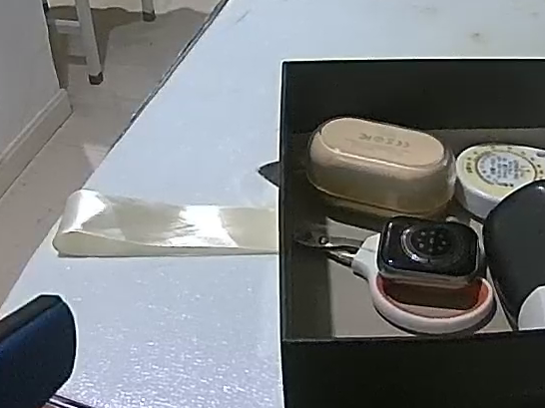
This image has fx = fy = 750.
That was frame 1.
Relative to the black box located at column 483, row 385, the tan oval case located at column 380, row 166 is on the left in the image.
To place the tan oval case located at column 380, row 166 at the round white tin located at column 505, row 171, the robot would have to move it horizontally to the right in the image.
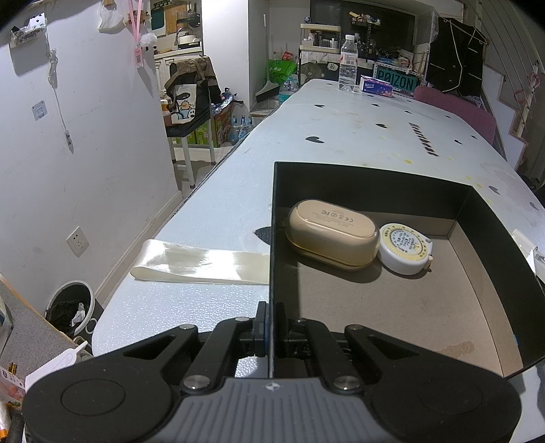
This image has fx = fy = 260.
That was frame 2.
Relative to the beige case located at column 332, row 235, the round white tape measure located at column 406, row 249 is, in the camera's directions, 69mm right, 10mm down and 17mm forward.
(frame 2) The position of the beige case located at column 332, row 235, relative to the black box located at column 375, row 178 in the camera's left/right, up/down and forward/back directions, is 42mm left, 49mm down and 16mm back.
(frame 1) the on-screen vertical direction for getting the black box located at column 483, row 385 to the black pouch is up
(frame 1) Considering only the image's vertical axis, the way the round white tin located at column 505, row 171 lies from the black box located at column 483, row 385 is up.
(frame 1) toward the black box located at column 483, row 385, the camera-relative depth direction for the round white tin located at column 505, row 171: closer
